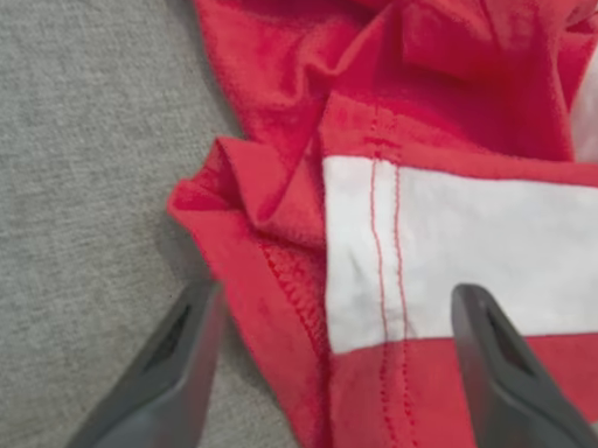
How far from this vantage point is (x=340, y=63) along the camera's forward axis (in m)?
0.15

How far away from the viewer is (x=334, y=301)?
12.8 cm

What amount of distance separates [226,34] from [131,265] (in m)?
0.06

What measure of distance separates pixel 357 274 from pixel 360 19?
7.2 centimetres

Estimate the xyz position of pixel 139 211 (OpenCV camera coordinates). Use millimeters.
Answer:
(-35, -2, 126)

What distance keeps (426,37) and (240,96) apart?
0.168 feet

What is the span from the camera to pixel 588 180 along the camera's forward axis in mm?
158

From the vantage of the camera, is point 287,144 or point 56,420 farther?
point 287,144

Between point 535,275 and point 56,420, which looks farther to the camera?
point 535,275

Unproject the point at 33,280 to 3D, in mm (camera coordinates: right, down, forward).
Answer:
(-52, 11, 112)

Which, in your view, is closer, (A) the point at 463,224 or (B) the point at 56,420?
(B) the point at 56,420

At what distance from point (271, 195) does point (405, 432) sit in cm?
6.3

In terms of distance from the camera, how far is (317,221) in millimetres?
133

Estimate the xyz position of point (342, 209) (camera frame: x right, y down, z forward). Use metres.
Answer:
(0.010, -0.003, 0.134)

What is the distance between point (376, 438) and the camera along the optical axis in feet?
0.41

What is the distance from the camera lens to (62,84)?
12.8 cm

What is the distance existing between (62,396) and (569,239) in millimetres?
131

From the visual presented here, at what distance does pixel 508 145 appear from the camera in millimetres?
169

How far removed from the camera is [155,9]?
0.15m

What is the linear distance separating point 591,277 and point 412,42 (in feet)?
0.27

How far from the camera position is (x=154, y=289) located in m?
0.12
